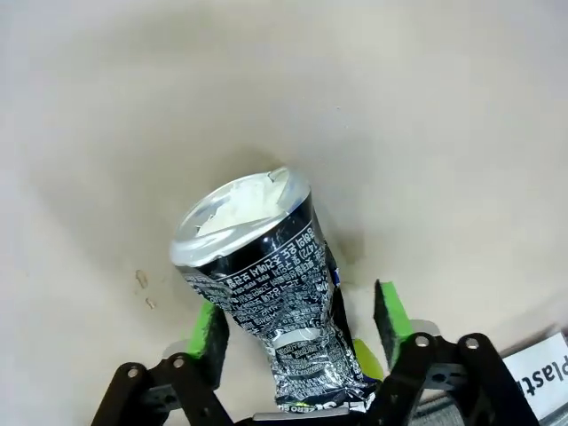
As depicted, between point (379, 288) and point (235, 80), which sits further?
point (379, 288)

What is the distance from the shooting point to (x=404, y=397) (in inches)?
2.95

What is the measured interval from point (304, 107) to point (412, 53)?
0.189ft

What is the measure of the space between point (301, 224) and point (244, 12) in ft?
0.286

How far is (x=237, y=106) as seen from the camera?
124 mm

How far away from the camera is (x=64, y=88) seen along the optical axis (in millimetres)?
107

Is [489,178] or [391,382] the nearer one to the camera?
[391,382]

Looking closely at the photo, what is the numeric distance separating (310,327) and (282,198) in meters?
0.052

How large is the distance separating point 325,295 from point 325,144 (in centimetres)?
6.4

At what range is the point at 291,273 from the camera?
0.099 metres

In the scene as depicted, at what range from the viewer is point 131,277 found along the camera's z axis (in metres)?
0.144

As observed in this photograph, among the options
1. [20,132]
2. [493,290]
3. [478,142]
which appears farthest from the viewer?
[493,290]

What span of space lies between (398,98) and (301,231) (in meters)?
0.083

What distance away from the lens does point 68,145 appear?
116mm

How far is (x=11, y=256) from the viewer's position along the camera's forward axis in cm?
12.8

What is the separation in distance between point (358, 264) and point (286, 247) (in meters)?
0.079

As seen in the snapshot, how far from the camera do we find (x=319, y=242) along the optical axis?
0.104 metres

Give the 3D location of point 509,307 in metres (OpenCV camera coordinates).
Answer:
(0.179, 0.071, 0.204)

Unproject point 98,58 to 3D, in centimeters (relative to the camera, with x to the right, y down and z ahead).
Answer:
(-7.6, -6.6, 10.6)

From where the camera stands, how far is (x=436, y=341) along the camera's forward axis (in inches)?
3.86

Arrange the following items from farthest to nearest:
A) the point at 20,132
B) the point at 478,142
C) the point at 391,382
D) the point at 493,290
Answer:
the point at 493,290 > the point at 478,142 > the point at 20,132 > the point at 391,382

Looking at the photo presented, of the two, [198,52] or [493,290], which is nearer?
[198,52]

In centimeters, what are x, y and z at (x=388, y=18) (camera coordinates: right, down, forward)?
(4.6, -8.8, 11.8)
